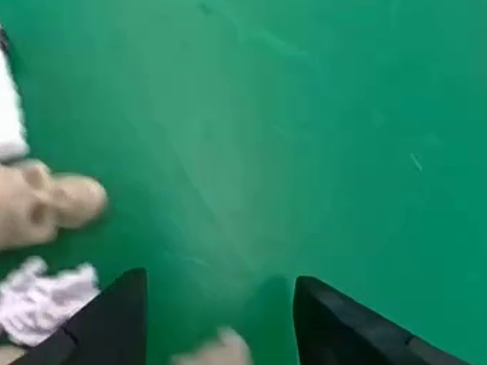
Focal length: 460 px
Is the cream skull left or right of the gripper, and by how much? The left/right gap between the gripper fingers and the cream skull measures 43 mm to the left.
What is the vertical displacement of the cream skull from the gripper axis in the gripper's own frame? In the wrist camera image, the vertical offset of the cream skull from the gripper's pointing line is 24 mm up.
So how far away from us is the cream skull in this picture? The estimated depth of the cream skull from the camera is 96 mm.
